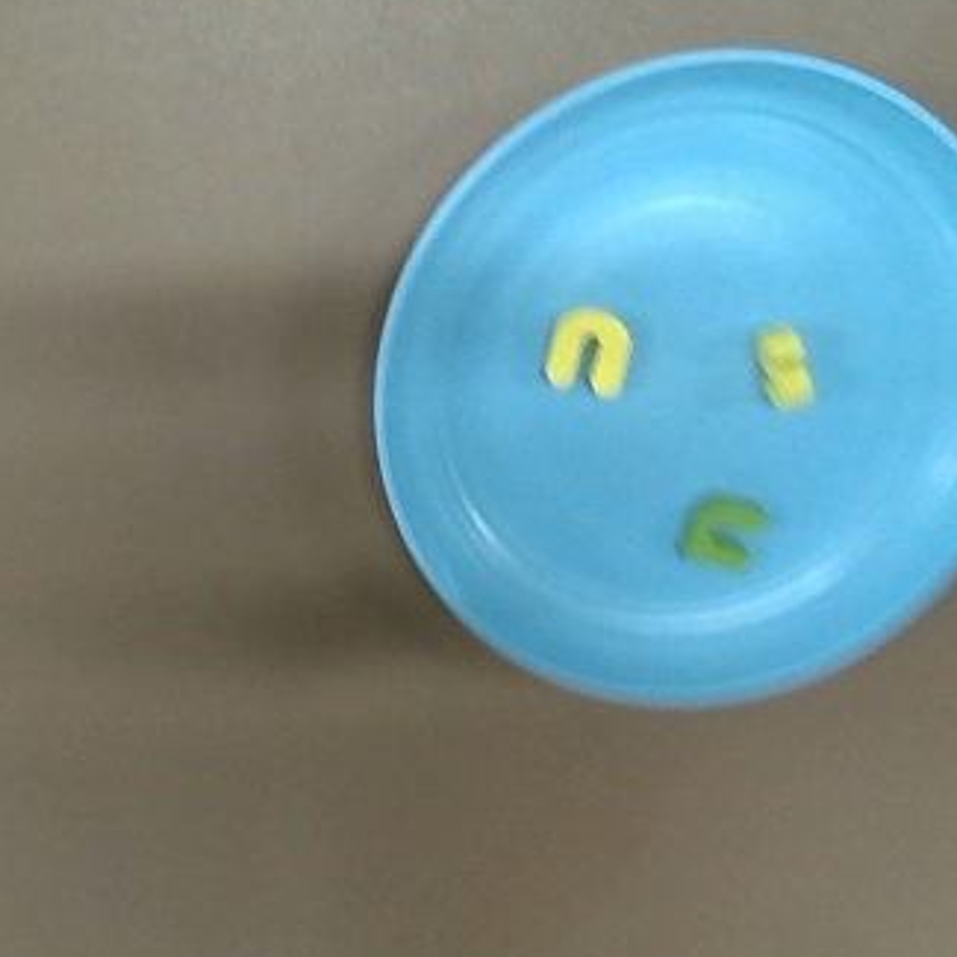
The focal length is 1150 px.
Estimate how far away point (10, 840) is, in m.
0.42
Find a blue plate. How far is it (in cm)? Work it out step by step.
Location: (711, 372)
Endpoints: (465, 622), (953, 134)
Apparent size = √((953 - 465)² + (622 - 134)²) = 690 px
True size ≈ 19.7 cm
Depth = focal length · true size / apparent size = 1150 · 19.7 / 690 = 32.8 cm
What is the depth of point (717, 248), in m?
0.34
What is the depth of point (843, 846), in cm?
42.2
